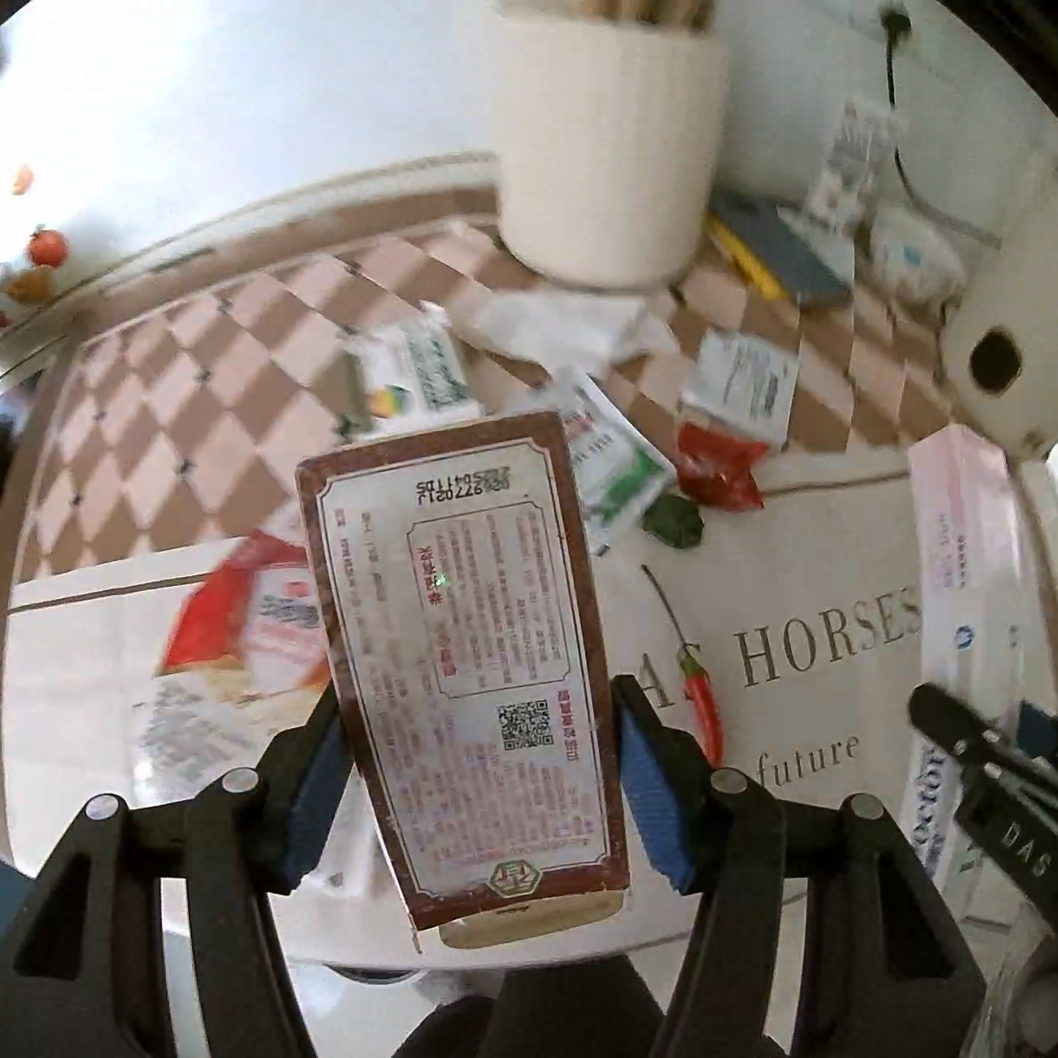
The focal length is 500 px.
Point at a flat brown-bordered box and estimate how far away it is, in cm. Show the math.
Position in the image: (463, 644)
Edge pixels: (342, 712), (605, 659)
Size in the image = √((605 - 342)² + (712 - 659)²) = 268 px
Physical size ≈ 6.0 cm
Depth = focal length · physical size / size in the image = 500 · 6.0 / 268 = 11.2 cm
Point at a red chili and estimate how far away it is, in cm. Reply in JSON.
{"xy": [699, 692], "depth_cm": 24.1}
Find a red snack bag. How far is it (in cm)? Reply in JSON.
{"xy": [243, 611], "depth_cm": 27.6}
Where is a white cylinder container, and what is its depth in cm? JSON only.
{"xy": [601, 139], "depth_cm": 22.2}
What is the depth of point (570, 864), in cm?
10.5
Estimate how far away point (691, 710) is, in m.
0.246
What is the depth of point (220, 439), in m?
0.338
